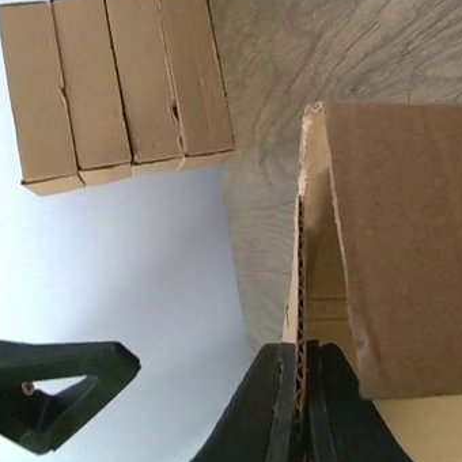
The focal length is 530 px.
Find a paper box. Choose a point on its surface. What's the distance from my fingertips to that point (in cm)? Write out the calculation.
Where the fingertips would meet: at (299, 374), depth ≈ 9.5 cm
Paper box: at (36, 80), depth ≈ 52.1 cm
Ahead = object depth − fingertip depth = 52.1 − 9.5 = 42.6 cm
Right of the fingertips ≈ -25.3 cm
Down from the fingertips ≈ -13.6 cm
Straight-line distance = √(ahead² + right² + down²) = √(42.6² + (-25.3)² + (-13.6)²) = 51.4 cm
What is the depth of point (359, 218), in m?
0.08
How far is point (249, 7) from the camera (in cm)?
43.1
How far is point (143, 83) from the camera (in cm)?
54.6
